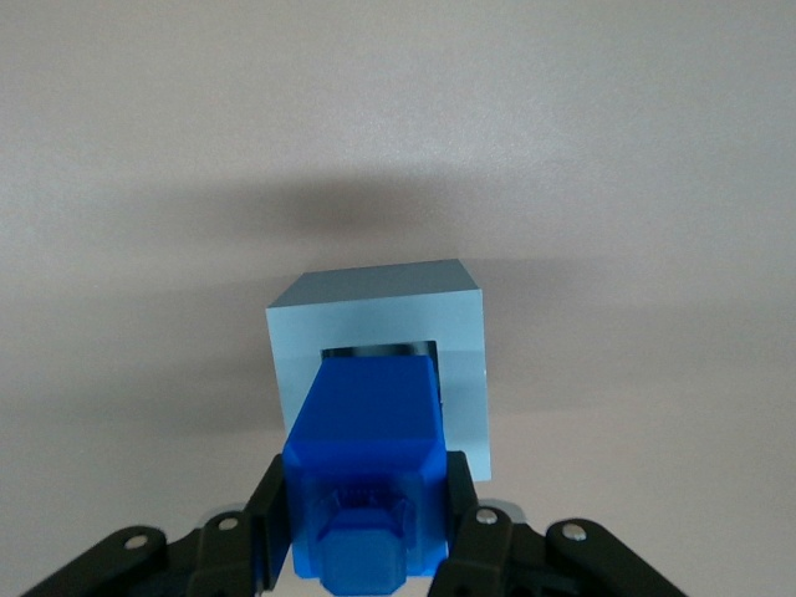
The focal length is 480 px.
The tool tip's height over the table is 0.132 metres.
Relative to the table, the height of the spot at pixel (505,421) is 0.000 metres.
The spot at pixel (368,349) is 0.073 metres above the table.
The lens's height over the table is 0.271 metres.
